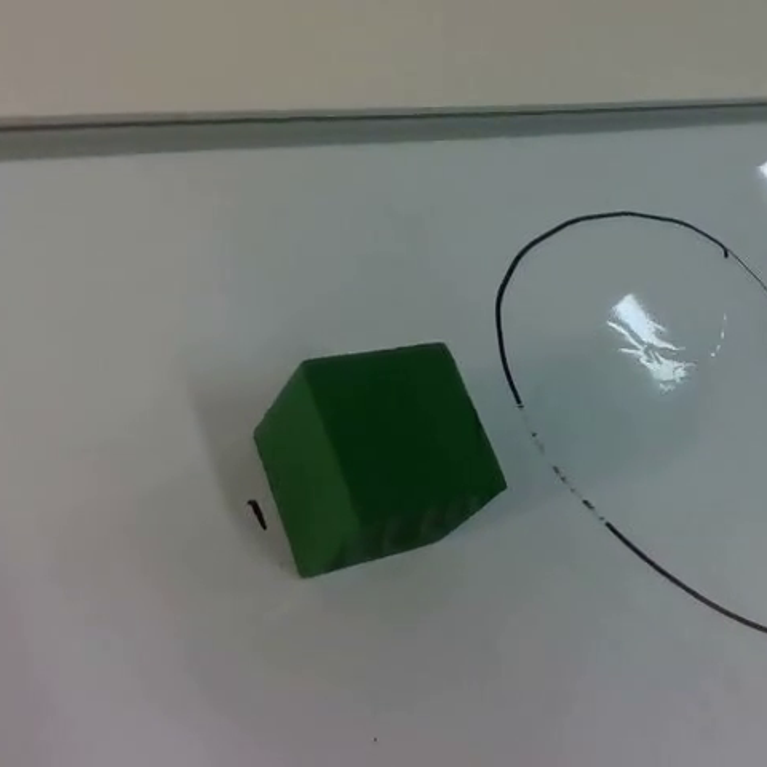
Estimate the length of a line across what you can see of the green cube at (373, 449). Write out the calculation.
True span ≈ 6.6 cm
Edge pixels: (270, 484), (477, 416)
Span in pixels = √((477 − 270)² + (484 − 416)²) = 218 px
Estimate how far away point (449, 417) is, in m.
0.28
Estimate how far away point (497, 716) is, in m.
0.30
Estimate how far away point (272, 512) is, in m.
0.30
